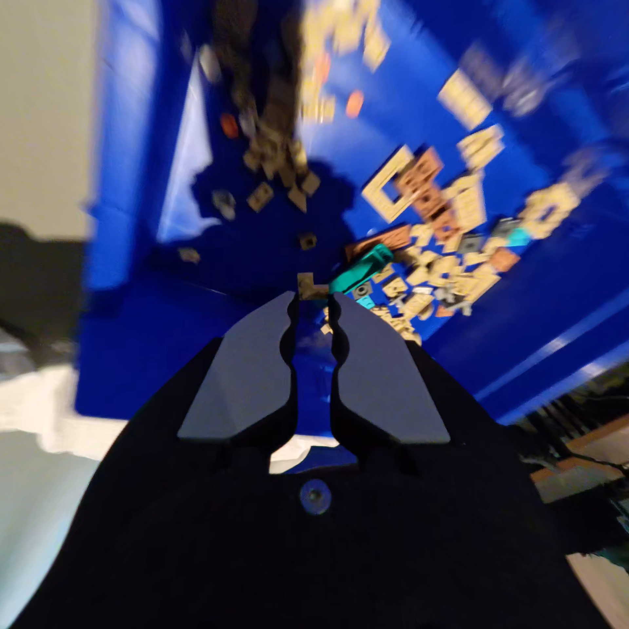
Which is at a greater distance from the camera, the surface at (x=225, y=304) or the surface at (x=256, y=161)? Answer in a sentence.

The surface at (x=225, y=304) is the more distant one.

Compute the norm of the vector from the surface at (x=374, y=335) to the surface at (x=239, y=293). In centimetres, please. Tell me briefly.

Approximately 13.9 centimeters.

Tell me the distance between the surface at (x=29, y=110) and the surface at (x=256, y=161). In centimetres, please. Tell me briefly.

Close to 10.4 centimeters.

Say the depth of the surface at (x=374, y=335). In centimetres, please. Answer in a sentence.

I'd say 9.7 centimeters.

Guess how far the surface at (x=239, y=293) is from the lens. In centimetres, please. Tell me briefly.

Close to 20.7 centimeters.

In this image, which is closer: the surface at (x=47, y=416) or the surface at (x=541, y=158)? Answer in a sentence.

That would be the surface at (x=541, y=158).

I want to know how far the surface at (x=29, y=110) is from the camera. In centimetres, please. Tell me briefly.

Roughly 12.4 centimeters from the viewpoint.

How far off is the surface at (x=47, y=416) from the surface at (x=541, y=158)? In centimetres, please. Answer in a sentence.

It comes to 39.9 centimeters.

